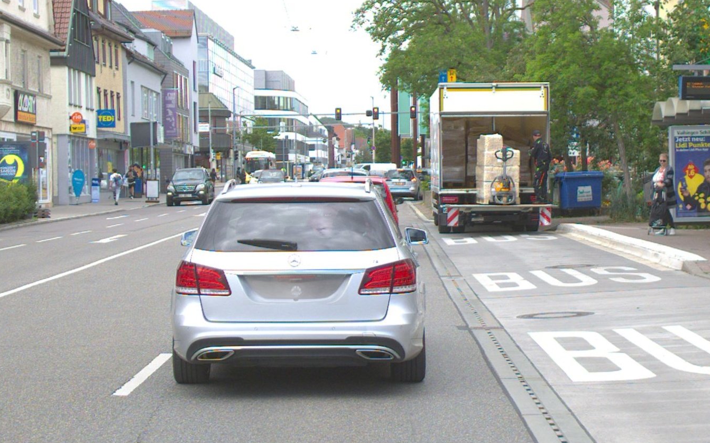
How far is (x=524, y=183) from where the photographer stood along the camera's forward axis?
40010 millimetres

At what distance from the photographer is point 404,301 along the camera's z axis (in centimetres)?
1201

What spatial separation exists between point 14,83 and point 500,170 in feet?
98.1

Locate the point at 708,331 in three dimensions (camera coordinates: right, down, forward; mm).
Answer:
(3201, 993, 16454)

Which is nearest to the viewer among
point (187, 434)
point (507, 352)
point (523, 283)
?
point (187, 434)

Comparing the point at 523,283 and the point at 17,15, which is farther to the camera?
the point at 17,15

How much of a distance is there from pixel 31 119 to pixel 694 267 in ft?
155

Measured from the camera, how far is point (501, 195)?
40.2 m

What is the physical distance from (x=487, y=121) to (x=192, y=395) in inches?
1401

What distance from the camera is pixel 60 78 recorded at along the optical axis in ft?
250

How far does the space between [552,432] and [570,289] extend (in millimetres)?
11931

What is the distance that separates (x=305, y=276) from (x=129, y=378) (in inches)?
91.0

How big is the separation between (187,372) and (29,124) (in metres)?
57.7

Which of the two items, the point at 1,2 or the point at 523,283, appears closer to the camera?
the point at 523,283

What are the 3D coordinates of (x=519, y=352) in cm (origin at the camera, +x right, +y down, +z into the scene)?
(140, 111, 1542)

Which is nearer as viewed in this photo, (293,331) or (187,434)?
(187,434)

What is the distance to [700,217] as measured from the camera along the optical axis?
125 feet

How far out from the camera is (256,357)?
11.9 meters

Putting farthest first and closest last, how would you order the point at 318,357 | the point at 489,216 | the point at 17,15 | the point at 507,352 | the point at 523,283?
1. the point at 17,15
2. the point at 489,216
3. the point at 523,283
4. the point at 507,352
5. the point at 318,357

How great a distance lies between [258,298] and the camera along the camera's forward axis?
39.1 ft

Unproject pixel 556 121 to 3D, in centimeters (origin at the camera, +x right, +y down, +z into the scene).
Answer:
(541, -269, 4884)

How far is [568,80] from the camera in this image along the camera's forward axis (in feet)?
156

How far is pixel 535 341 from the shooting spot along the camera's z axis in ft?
53.6
